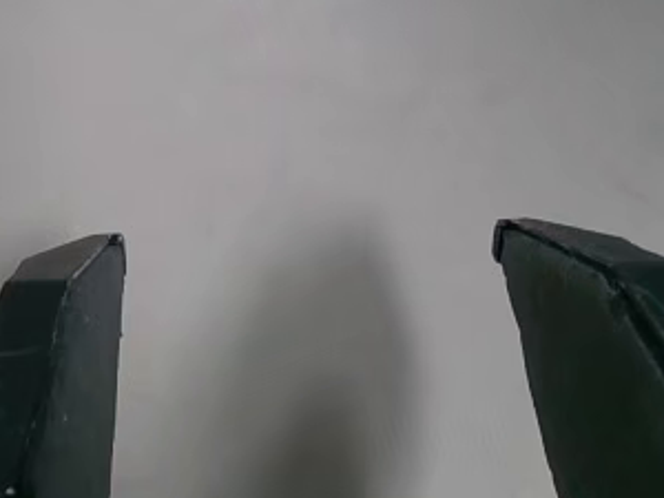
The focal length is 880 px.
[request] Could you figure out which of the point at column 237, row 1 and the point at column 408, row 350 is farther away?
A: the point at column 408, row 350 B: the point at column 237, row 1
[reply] B
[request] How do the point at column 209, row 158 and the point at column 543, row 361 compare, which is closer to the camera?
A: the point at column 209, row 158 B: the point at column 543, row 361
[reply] B
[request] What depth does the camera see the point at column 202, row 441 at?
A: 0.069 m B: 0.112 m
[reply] B
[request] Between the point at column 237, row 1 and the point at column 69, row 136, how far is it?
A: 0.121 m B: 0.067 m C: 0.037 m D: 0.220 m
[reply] C
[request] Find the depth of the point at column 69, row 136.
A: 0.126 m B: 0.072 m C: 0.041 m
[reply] A
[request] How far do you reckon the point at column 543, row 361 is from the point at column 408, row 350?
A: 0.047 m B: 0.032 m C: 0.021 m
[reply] C
